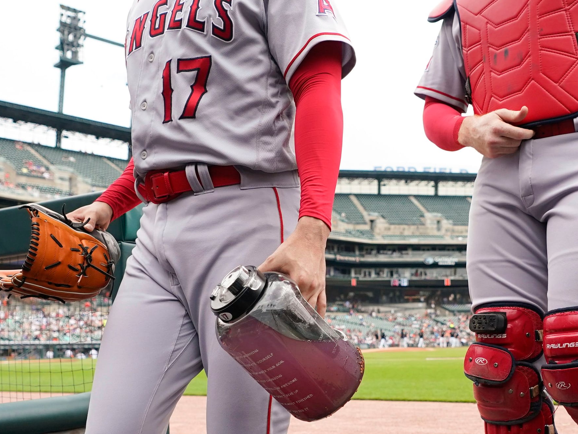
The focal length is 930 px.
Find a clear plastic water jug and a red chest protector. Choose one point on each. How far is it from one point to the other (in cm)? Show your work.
Clear plastic water jug: at (286, 343), depth ≈ 162.0 cm
Red chest protector: at (545, 22), depth ≈ 211.4 cm
Offset in the image plane ≈ 90.9 cm
Depth offset = 211.4 − 162.0 = 49.4 cm
Total distance = √(offset in the image plane² + depth offset²) = √(90.9² + 49.4²) = 103.5 cm
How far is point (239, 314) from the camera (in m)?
1.579
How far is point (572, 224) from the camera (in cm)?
198.5
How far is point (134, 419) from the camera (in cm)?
186.4
